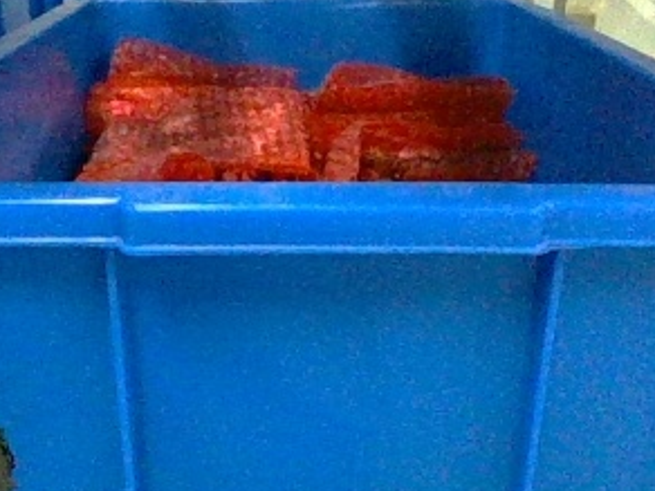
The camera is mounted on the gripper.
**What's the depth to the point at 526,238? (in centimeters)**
25.8

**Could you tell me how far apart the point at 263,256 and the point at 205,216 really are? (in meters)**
0.028

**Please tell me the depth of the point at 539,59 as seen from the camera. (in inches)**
24.3

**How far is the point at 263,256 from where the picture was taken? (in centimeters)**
27.2

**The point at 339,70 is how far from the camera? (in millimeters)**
624

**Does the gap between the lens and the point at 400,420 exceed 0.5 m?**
no

